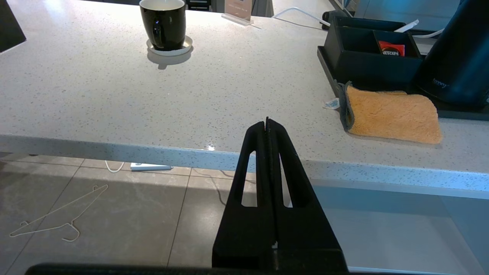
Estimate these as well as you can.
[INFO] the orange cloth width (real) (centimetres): 14.0
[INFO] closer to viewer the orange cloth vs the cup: orange cloth
